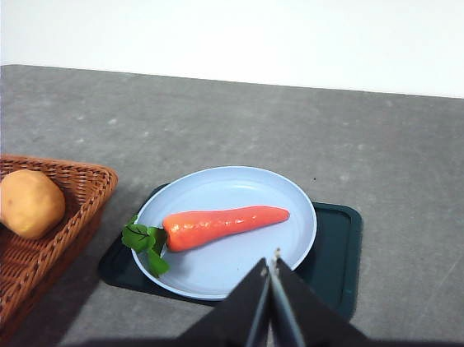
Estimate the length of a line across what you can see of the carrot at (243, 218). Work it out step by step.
Real size: about 13.4 cm
Opposite edges: (168, 234), (286, 210)
Apparent size = sqrt((286 - 168)^2 + (234 - 210)^2) = 120 px
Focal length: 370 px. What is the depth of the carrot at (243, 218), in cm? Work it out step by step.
Depth = focal length * real size / apparent size = 370 * 13.4 / 120 = 41.3 cm
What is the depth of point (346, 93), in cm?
70.5
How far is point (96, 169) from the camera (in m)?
0.432
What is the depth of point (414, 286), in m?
0.371
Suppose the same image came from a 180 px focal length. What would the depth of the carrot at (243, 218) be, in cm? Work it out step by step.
Depth = focal length * real size / apparent size = 180 * 13.4 / 120 = 20.1 cm
